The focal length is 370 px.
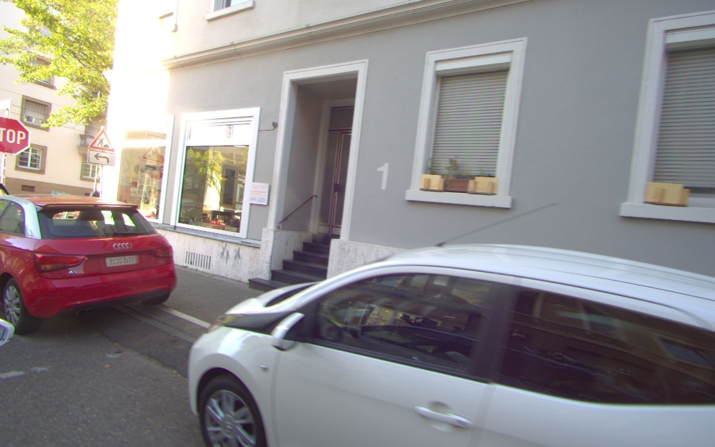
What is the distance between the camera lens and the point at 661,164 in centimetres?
408

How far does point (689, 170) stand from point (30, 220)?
7.16m

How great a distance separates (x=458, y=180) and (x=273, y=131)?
374 centimetres

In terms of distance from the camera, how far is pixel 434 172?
17.8 feet

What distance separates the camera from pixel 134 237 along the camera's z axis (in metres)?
4.51

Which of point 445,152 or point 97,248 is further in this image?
point 445,152

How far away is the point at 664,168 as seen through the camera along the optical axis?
4.08 meters

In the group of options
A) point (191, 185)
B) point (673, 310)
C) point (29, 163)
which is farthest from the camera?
point (29, 163)

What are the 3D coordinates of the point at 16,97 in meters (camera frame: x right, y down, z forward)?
(-24.47, -9.38, 26.26)

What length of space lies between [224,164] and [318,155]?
374 inches

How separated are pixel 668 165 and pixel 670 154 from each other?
0.38ft

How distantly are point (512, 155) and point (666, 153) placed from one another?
1.60m

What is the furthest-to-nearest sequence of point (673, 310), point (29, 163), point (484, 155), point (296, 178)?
point (29, 163) > point (296, 178) > point (484, 155) > point (673, 310)

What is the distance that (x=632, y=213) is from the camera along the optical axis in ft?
13.4

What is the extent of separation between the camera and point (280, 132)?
6.91 metres

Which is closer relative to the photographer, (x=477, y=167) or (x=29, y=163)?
(x=477, y=167)

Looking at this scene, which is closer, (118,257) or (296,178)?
(118,257)

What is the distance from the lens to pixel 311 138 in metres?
7.51

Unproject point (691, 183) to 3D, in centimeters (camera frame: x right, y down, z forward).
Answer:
(356, -52, 394)

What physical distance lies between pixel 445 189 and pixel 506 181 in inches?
31.9

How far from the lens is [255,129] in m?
7.26

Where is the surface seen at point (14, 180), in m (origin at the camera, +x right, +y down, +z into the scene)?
(-25.02, -3.72, 26.69)

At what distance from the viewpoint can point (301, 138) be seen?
7.26 meters
